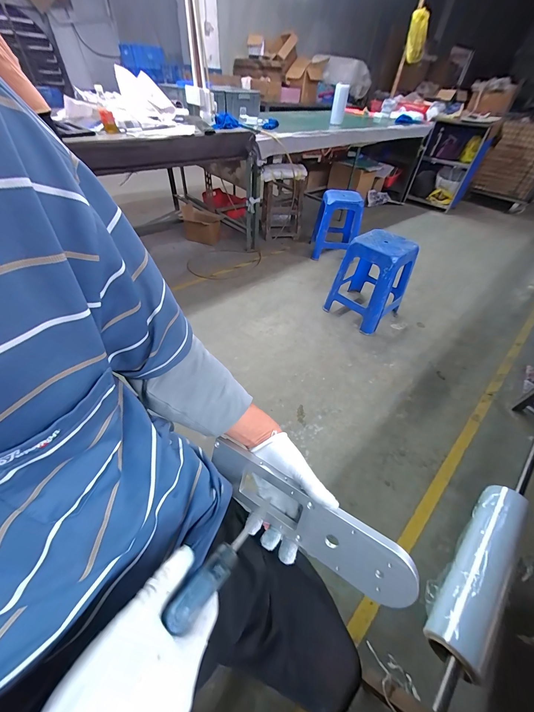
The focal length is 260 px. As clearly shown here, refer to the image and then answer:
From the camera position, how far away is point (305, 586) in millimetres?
386

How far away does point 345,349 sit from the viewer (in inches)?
51.75

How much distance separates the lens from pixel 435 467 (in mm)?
920

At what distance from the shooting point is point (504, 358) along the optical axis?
4.008ft

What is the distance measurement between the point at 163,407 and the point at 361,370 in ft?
3.47

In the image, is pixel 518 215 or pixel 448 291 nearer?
pixel 448 291

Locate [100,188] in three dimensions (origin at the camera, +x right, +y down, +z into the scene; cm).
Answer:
(-13.8, -13.9, 21.2)

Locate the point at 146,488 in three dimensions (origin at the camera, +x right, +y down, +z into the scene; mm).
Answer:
(-126, 139, 268)

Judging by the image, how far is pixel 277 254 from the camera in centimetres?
192.1

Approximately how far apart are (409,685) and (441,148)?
2730 millimetres

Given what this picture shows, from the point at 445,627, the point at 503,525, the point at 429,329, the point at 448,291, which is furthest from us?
the point at 448,291

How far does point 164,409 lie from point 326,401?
85.4 centimetres

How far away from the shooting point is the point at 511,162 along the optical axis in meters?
1.75

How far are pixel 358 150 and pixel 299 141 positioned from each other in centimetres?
84.8

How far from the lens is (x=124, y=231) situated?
236mm

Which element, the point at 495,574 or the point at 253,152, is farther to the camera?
the point at 253,152

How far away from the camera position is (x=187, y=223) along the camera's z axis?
6.167 feet

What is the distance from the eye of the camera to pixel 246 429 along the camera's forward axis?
0.39m

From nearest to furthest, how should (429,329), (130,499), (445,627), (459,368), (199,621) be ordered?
(199,621)
(130,499)
(445,627)
(459,368)
(429,329)

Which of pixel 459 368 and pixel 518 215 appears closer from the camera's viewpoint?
pixel 459 368

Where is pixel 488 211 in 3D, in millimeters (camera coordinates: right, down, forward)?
(1693, -1103, 1957)

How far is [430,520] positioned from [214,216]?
2.14 meters

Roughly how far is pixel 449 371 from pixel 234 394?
119.0cm
